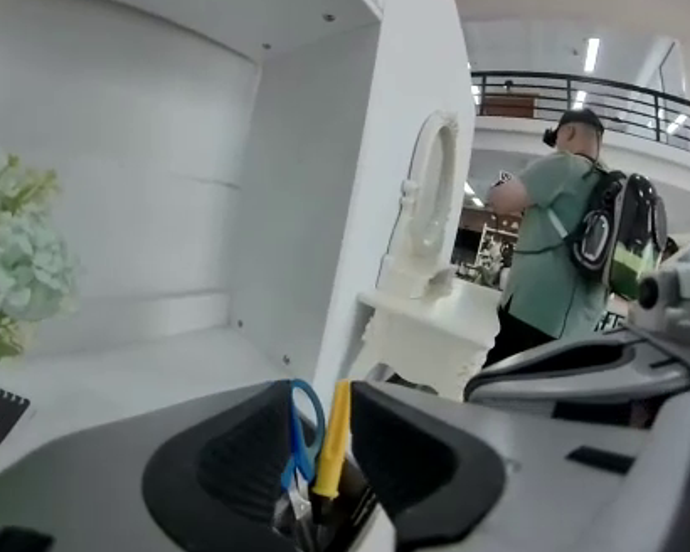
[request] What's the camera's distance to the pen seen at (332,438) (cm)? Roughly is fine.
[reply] 18 centimeters.
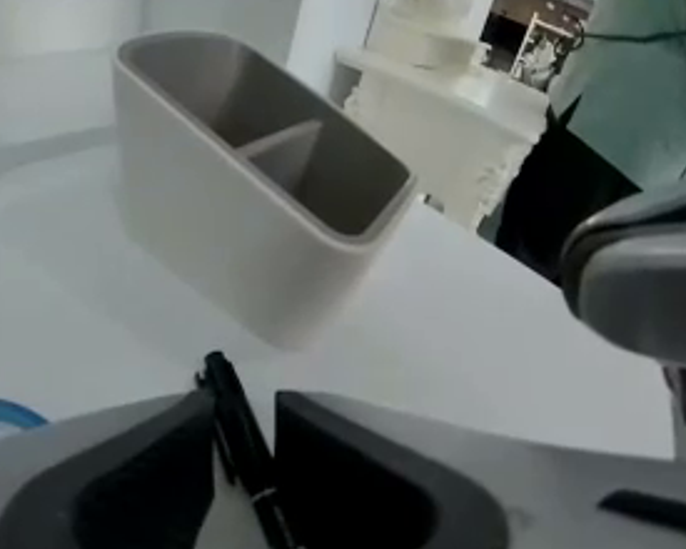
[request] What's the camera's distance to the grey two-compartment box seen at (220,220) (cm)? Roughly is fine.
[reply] 12 centimeters.
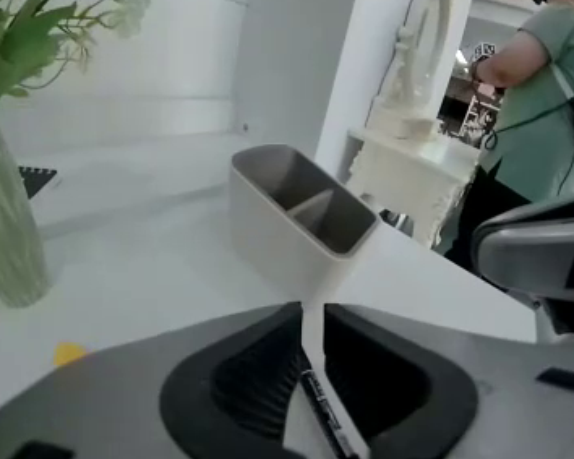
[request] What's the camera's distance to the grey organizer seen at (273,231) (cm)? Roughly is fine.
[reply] 18 centimeters.
